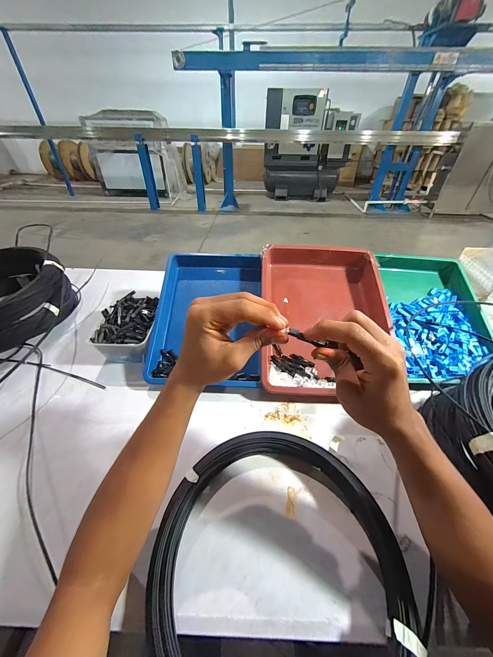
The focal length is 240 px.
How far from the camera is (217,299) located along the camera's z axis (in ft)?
0.747

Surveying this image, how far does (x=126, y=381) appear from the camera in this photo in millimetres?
487

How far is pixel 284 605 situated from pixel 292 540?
5.8 centimetres

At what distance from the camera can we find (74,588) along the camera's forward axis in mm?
214

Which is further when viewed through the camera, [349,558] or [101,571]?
[349,558]

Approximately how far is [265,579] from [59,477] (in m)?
0.315

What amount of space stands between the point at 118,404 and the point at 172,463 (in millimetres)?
239

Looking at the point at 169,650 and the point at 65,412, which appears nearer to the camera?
the point at 169,650

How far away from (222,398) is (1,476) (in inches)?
13.35

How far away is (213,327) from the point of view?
220 mm

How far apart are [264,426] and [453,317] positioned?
504 millimetres

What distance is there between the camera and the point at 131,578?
280 millimetres

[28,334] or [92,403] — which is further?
[28,334]

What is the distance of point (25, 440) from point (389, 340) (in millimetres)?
546

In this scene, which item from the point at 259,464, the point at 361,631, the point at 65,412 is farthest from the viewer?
the point at 65,412

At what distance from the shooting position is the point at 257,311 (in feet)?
0.697

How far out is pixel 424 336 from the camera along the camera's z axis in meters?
0.528

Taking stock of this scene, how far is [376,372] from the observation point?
0.663ft

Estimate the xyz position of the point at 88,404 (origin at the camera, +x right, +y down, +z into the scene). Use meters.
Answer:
(-0.295, 0.142, 0.447)

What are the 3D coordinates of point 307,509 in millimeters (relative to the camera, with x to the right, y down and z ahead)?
(85, 251, 333)

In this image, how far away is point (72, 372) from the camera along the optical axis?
0.503 meters

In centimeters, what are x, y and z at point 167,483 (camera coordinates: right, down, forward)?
(-8.9, 17.5, 27.0)

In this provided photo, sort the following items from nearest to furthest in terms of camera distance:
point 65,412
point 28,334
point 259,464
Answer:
1. point 259,464
2. point 65,412
3. point 28,334
